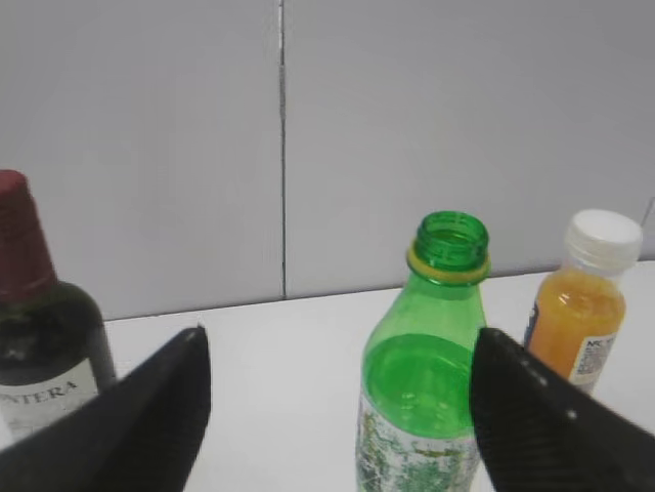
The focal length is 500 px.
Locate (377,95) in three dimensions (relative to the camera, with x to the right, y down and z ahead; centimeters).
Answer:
(4.2, -12.2, 45.3)

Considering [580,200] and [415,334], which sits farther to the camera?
[580,200]

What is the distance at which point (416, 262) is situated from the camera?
0.204 metres

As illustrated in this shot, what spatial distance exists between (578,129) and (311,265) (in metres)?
0.311

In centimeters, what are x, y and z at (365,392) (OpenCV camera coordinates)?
(1.5, 6.9, 21.8)

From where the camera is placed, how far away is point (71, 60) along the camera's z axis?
385 mm

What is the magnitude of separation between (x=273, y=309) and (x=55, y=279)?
259 millimetres

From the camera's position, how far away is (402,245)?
0.553 m

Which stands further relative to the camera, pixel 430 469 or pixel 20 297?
pixel 20 297

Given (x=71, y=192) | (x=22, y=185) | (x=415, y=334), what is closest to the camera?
(x=415, y=334)

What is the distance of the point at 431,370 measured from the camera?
8.15 inches

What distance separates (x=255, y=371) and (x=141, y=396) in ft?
1.206

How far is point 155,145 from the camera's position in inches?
17.05

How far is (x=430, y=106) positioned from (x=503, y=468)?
40.9 cm

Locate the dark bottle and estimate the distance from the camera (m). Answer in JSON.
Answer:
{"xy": [36, 328], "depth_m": 0.268}

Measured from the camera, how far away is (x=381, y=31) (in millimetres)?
423

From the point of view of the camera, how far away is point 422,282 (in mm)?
206

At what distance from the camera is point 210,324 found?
1.607 feet

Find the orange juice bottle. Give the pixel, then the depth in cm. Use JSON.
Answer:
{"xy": [583, 292], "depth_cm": 32.5}
